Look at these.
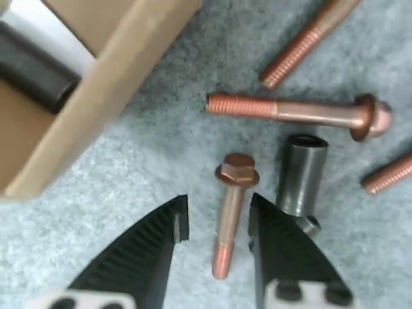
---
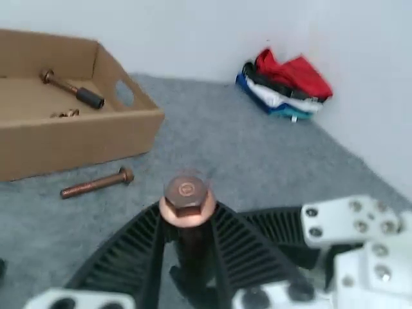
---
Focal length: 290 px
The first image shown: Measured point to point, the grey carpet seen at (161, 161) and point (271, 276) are 3 inches apart.
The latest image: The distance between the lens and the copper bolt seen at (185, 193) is 4 inches.
